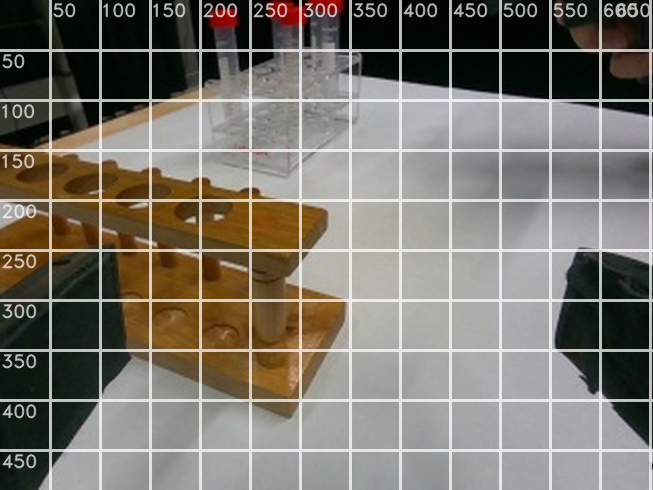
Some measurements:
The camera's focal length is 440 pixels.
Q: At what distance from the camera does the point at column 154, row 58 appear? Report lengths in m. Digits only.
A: 2.409
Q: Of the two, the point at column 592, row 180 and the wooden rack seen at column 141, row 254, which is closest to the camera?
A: wooden rack seen at column 141, row 254
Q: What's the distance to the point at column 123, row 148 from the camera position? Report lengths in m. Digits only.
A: 0.442
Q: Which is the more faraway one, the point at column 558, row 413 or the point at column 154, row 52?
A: point at column 154, row 52
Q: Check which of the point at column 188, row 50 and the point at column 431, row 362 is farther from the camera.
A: point at column 188, row 50
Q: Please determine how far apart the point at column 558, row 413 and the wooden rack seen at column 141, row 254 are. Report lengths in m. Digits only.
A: 0.232
